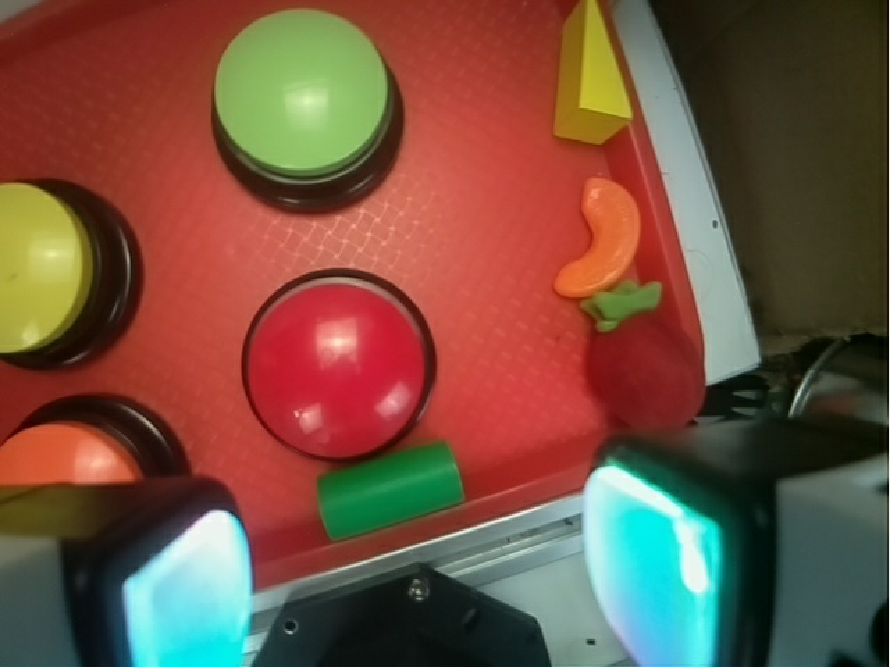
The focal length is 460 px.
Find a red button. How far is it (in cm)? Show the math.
Location: (338, 348)
Edges: (340, 273), (340, 457)
Size in the image = 457 - 273 = 184 px
Physical size ≈ 7.6 cm
Depth = focal length * physical size / size in the image = 460 * 7.6 / 184 = 19.0 cm
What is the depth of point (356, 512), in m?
0.19
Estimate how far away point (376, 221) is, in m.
0.22
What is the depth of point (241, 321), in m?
0.21
